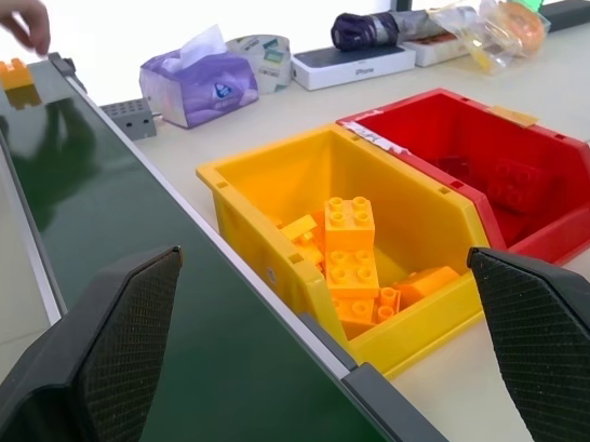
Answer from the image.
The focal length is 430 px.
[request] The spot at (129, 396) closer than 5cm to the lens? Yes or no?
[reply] no
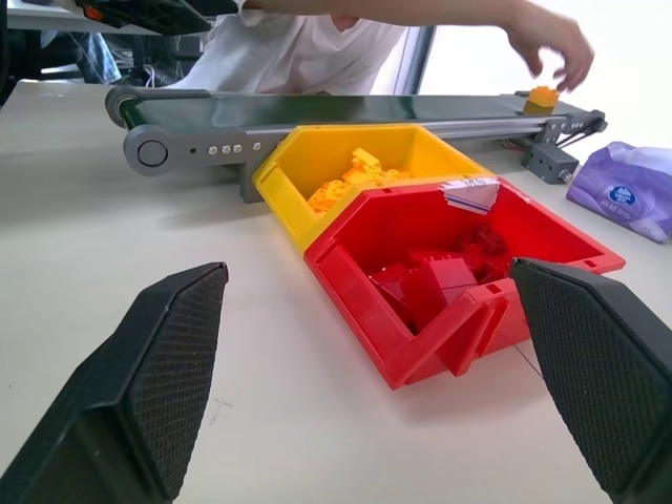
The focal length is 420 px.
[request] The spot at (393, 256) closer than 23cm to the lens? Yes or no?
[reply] no
